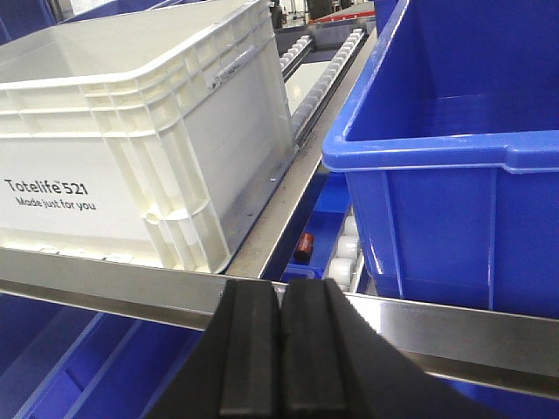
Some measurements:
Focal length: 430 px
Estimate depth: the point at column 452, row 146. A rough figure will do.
11 inches
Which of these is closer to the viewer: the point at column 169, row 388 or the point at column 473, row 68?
the point at column 169, row 388
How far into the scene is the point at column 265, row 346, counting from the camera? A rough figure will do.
3 inches
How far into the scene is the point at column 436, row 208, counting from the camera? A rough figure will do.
12 inches
